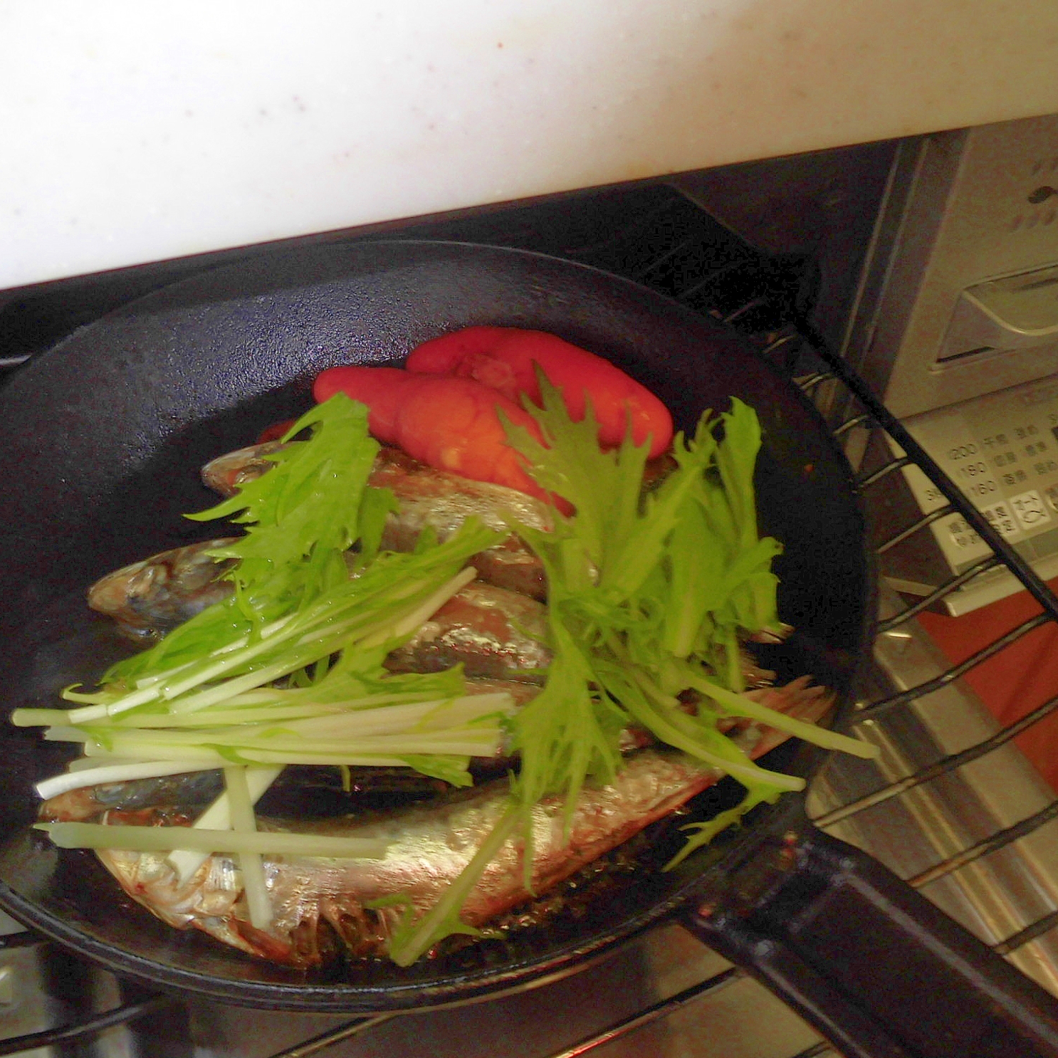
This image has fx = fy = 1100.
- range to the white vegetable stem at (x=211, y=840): 233 millimetres.
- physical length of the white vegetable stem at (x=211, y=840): 75 millimetres.
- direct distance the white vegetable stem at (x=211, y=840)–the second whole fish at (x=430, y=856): 46 millimetres.
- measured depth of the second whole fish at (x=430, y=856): 238 millimetres.
